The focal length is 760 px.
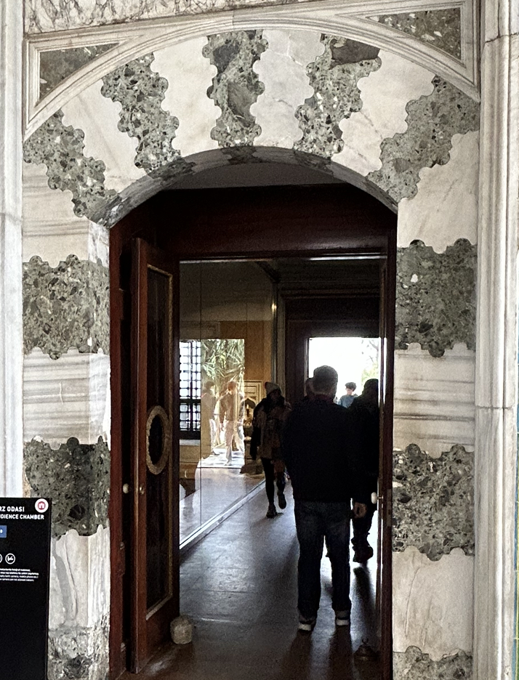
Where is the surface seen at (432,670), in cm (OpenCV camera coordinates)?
(68, 130, 291)

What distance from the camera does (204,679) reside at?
3642 millimetres

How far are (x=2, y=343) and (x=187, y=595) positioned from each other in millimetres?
2701

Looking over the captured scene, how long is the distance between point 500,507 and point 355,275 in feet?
27.6

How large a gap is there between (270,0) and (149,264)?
1.40m

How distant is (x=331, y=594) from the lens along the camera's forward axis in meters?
5.14

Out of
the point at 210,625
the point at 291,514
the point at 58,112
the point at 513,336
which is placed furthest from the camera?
the point at 291,514

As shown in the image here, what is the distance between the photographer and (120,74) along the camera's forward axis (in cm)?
325

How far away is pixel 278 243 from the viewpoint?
4.18m

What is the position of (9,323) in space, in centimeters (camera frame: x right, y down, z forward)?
(-107, -7, 325)

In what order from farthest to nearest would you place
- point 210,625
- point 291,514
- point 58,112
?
point 291,514, point 210,625, point 58,112

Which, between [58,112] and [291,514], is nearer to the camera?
[58,112]

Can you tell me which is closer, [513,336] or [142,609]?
[513,336]

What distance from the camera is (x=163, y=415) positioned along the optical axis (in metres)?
4.17

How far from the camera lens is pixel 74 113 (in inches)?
129

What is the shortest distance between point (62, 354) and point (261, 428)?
5810mm

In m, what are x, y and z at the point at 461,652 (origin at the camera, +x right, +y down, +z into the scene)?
(0.79, 1.22, 2.88)

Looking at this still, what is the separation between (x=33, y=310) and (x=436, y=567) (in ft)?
6.57

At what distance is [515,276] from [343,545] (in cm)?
227

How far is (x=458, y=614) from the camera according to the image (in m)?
2.89

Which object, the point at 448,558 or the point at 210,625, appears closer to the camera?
the point at 448,558

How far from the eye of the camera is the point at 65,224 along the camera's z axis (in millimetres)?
3293

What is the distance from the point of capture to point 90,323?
130 inches
